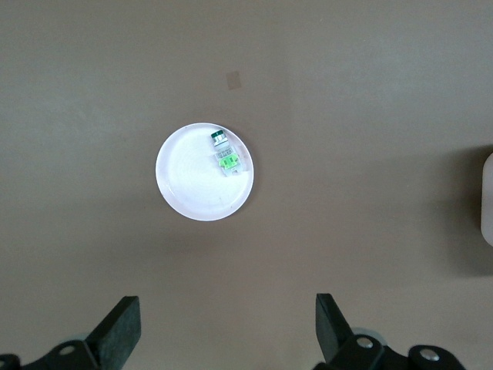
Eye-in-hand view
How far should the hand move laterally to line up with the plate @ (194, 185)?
0.096 metres left
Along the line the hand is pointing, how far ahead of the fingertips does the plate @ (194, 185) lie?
Roughly 0.419 metres
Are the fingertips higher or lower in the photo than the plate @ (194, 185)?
Lower
